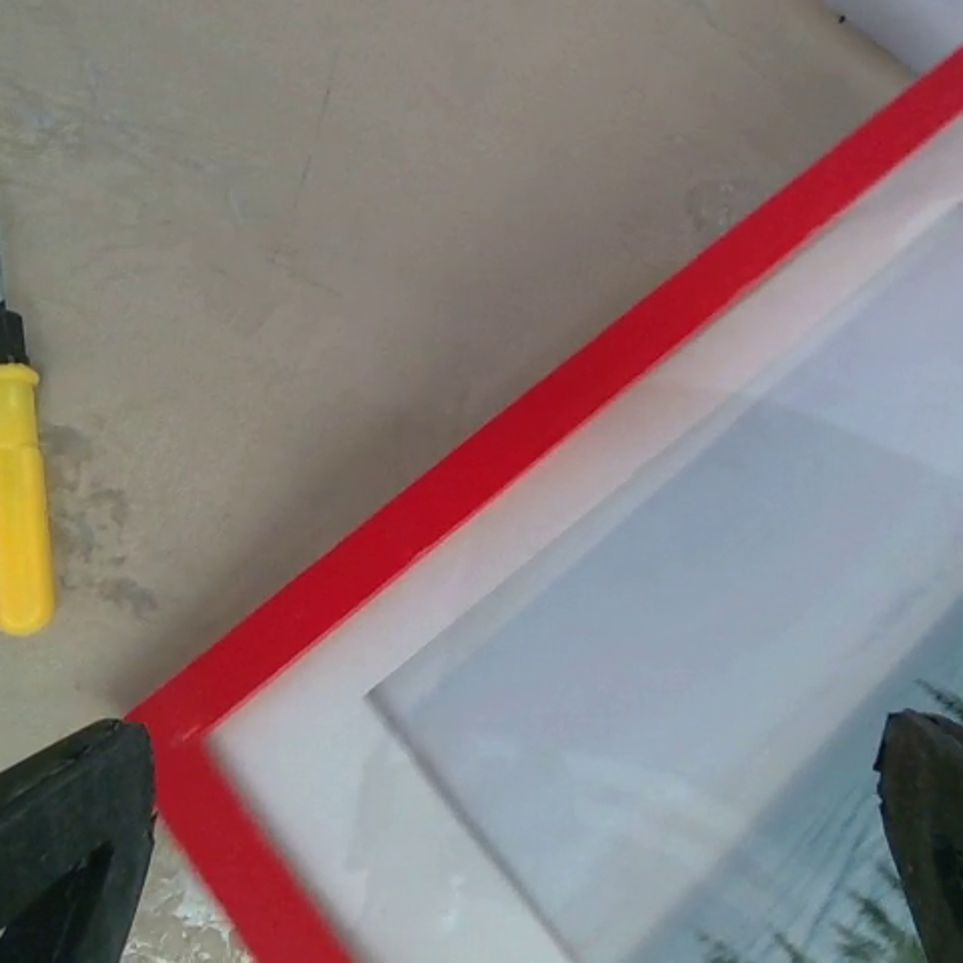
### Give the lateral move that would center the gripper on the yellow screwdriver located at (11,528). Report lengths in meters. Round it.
Left 0.15 meters.

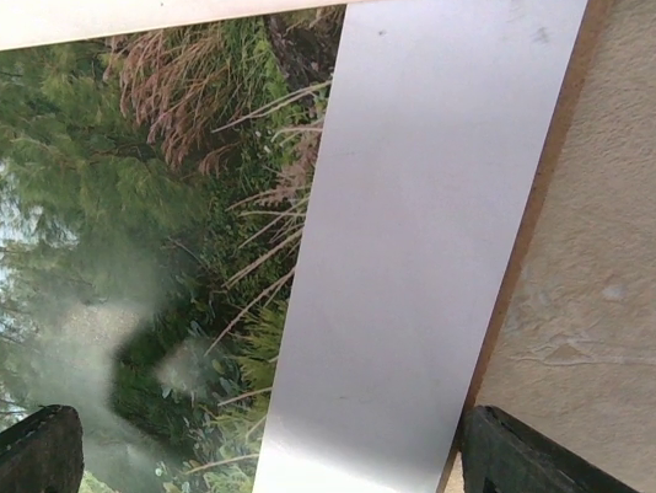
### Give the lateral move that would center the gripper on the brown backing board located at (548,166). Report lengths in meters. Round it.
Right 0.05 meters.

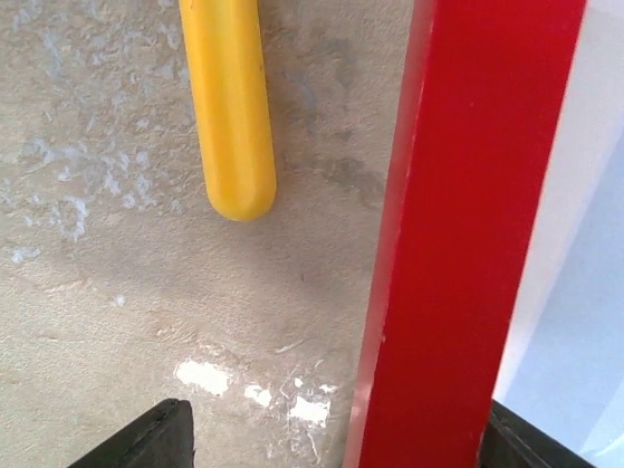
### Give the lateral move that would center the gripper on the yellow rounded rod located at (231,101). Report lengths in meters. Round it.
Left 0.02 meters.

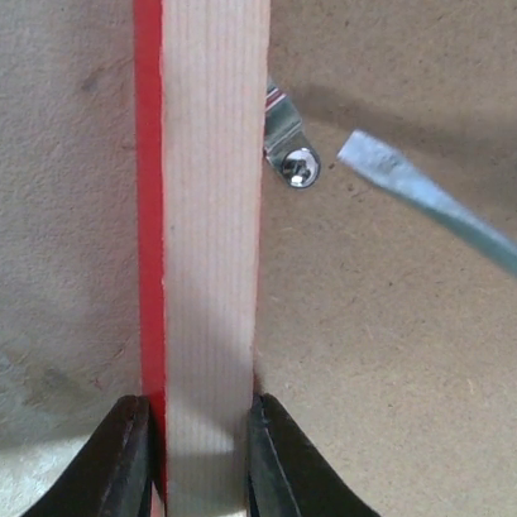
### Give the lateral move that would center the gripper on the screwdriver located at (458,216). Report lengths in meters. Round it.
Right 0.05 meters.

